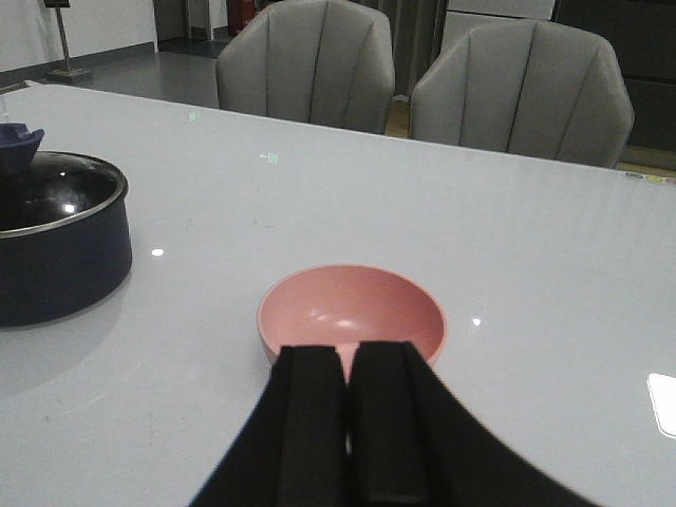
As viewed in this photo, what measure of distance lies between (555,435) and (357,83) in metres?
1.10

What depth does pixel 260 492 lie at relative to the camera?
0.07 metres

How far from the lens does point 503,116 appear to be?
1257 millimetres

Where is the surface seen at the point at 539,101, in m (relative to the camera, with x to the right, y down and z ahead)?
(0.474, -0.323, 1.216)

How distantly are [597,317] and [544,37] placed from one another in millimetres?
932

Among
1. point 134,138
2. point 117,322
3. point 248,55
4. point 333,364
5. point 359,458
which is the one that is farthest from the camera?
point 248,55

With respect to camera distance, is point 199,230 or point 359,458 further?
point 199,230

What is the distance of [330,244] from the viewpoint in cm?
57.4

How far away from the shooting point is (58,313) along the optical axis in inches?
16.77

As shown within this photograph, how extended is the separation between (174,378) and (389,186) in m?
0.43

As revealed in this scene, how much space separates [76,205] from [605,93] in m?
1.07

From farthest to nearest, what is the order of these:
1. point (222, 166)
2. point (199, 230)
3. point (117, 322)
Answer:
point (222, 166), point (199, 230), point (117, 322)

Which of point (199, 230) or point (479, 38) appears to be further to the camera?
point (479, 38)

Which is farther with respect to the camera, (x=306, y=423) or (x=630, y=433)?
(x=630, y=433)

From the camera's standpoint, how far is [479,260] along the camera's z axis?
0.56 metres

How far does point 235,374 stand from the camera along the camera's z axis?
391 millimetres

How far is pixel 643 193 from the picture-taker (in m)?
0.75

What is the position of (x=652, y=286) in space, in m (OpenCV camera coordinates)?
(0.324, 0.046, 0.536)

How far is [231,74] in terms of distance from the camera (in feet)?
4.43

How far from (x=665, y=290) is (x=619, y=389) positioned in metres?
0.18

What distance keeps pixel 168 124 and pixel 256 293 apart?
1.744ft

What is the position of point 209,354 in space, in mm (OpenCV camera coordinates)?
(-98, 89, 409)

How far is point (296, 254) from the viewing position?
55.1 centimetres
